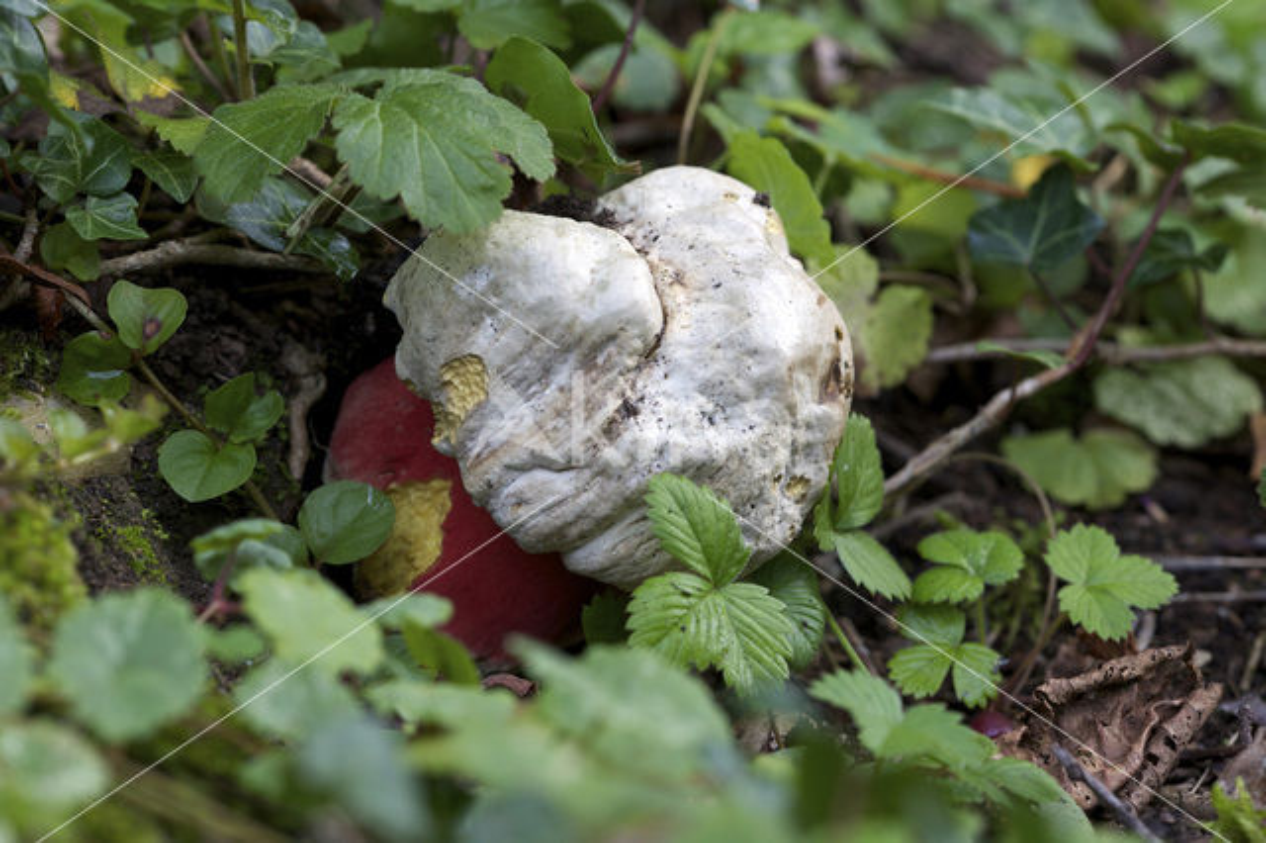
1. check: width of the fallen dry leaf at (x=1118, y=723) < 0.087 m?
yes
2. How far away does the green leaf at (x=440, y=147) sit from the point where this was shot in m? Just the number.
0.460
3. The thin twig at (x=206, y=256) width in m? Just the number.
0.006
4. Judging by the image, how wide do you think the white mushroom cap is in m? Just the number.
0.127
